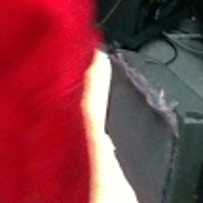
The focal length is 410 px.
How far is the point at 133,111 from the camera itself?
9.1cm

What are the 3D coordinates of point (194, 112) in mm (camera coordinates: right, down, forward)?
(15, 2, 77)

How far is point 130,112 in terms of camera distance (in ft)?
0.304

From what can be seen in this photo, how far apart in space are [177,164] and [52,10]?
0.191 ft

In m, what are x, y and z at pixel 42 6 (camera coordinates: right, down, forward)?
(-0.016, -0.027, 0.116)

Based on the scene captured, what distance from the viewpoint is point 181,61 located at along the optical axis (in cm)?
209.8

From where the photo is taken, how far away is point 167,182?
8.0 centimetres

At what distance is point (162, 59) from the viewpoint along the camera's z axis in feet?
6.791

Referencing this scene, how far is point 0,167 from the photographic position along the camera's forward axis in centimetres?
11.6

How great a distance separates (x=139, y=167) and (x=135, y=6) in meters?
1.833

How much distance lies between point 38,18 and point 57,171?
1.71 inches

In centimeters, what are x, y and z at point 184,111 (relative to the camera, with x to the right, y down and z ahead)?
(1.4, 0.1, 7.7)

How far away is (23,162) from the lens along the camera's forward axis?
0.116 meters

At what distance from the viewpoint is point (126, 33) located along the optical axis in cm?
195.1

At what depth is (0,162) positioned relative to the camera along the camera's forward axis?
0.116 metres
